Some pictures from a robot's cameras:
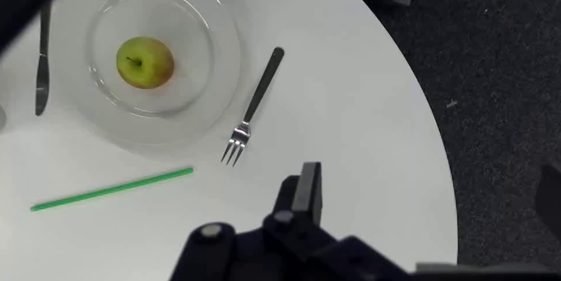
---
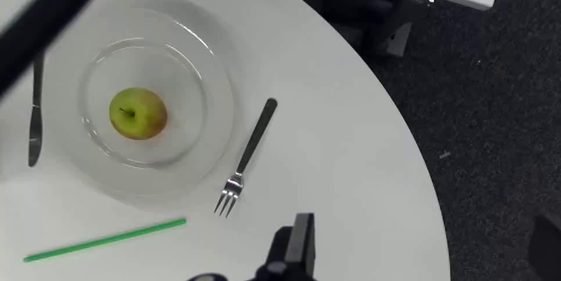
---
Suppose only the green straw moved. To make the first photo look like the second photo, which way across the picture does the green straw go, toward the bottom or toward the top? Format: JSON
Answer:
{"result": "toward the bottom"}
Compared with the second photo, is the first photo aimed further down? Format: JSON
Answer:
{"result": "yes"}
